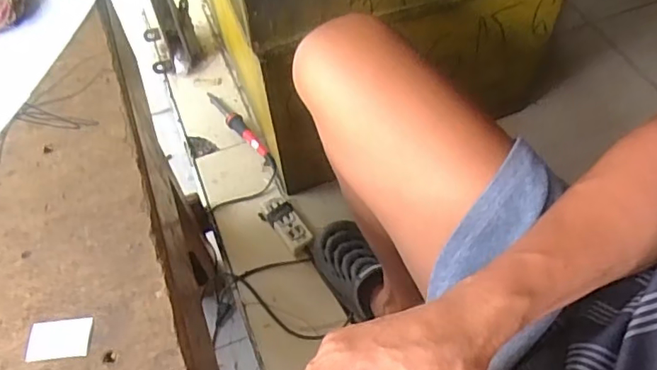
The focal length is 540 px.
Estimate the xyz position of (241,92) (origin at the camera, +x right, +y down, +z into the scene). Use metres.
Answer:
(-0.178, -0.189, 1.108)

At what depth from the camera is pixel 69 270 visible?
349 millimetres

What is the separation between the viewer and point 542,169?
43.6 cm

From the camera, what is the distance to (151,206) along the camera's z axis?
0.37 m

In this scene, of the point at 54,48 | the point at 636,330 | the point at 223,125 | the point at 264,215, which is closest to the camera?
the point at 636,330

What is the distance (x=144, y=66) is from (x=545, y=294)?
121.9 centimetres

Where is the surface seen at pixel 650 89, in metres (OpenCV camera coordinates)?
(0.612, -0.181, 1.028)

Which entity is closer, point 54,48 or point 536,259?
point 536,259

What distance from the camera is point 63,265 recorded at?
13.80 inches

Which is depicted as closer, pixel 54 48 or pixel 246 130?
pixel 54 48

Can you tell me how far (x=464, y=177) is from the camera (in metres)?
0.42

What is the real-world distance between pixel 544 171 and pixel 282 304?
51.0 centimetres

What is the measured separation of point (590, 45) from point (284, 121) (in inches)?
27.91

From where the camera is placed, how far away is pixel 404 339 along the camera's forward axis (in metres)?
0.28

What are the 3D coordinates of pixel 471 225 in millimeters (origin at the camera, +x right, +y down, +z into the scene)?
(113, 32, 425)

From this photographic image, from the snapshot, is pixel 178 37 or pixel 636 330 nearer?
pixel 636 330

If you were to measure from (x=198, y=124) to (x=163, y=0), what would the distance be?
0.24 m

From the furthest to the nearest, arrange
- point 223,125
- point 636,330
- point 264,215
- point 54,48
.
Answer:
1. point 223,125
2. point 264,215
3. point 54,48
4. point 636,330

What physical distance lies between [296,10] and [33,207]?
0.37 meters

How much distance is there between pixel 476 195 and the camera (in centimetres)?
42.5

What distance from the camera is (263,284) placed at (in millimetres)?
860

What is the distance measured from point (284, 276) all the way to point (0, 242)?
0.54m

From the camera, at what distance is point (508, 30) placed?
33.26 inches
